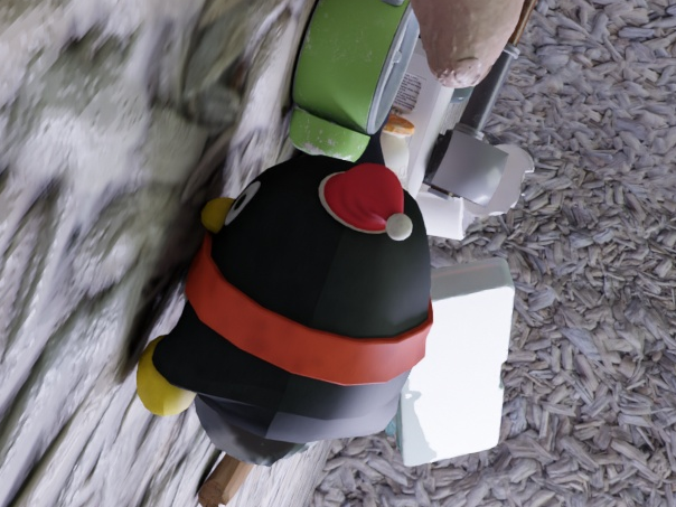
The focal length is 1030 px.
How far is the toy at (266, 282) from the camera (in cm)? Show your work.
Edge pixels: (140, 360), (423, 358)
Real span: about 10.8 cm
Apparent span = sqrt((423 - 140)^2 + (360 - 358)^2) = 283 px
Depth = focal length * real span / apparent span = 1030 * 10.8 / 283 = 39.3 cm
